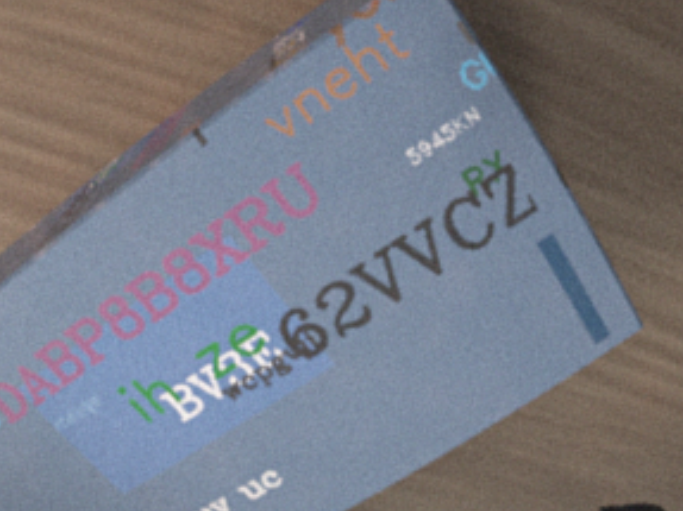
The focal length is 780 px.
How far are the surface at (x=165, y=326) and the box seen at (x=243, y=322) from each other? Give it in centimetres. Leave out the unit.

1.3

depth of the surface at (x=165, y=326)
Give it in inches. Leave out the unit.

4.9

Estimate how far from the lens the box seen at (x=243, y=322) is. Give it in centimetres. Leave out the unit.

12.5

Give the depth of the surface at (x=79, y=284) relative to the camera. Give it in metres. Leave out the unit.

0.120

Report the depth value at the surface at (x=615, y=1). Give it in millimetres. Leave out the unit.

156

